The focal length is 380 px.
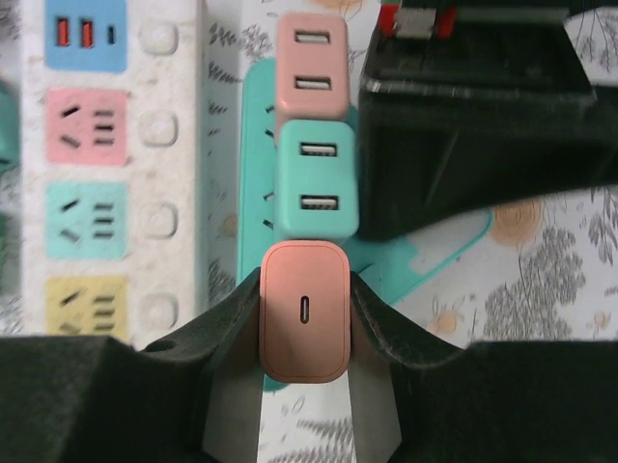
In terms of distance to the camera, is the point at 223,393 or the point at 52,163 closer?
the point at 223,393

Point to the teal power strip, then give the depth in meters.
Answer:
(253, 174), 0.170 meters

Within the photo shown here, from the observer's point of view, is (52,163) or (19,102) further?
(19,102)

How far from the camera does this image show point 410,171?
0.122 metres

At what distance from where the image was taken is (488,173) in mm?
117

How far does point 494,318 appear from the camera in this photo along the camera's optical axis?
0.747 feet

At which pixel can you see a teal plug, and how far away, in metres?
(317,179), 0.120 metres

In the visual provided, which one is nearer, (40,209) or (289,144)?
(289,144)

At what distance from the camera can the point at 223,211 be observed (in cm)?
20.6

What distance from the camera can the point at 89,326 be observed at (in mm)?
168

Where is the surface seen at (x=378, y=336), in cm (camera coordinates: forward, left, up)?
(8.5, -1.5, -2.4)

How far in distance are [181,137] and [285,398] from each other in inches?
5.86

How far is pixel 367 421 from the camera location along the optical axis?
0.308 ft

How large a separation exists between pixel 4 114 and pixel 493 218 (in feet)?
0.858

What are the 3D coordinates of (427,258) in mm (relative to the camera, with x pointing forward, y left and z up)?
(222, -68, -17)

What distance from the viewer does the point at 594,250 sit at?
0.236 meters

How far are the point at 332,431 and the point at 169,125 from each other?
0.605 ft

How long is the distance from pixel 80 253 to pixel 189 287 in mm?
50

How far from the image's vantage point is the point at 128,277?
170 millimetres
